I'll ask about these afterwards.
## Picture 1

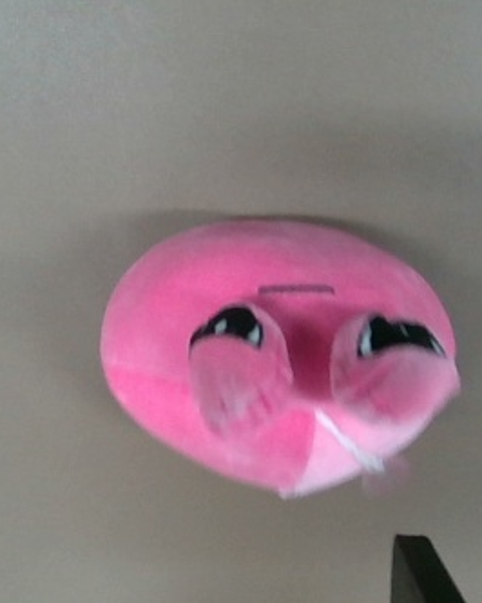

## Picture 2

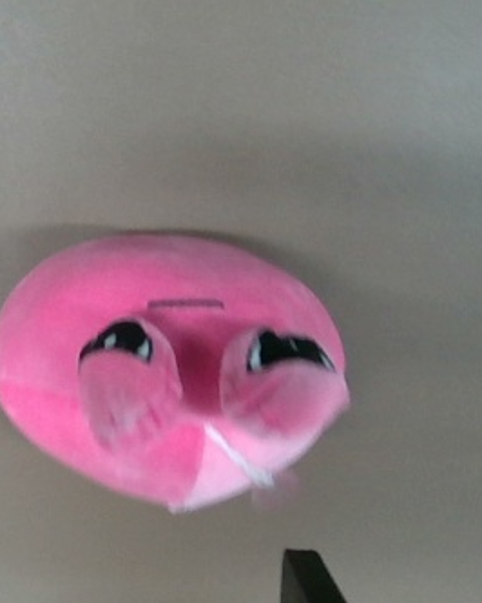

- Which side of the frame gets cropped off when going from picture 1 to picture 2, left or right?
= left
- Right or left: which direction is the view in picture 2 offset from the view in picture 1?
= right
